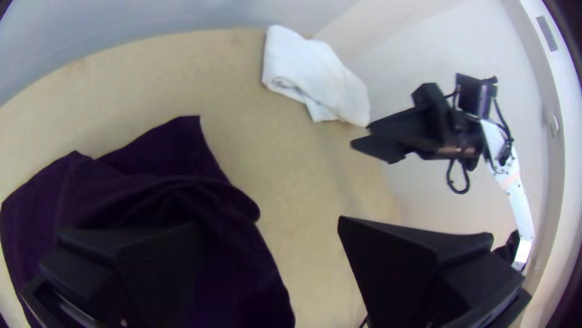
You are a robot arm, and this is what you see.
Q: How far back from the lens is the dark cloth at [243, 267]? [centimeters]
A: 26.4 cm
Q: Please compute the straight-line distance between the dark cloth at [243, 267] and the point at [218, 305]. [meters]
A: 0.066 m
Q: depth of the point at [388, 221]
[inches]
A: 21.6 in
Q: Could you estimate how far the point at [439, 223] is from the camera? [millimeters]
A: 1098 mm
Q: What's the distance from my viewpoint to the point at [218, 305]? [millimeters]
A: 230 mm
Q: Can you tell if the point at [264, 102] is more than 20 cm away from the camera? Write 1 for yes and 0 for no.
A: 1
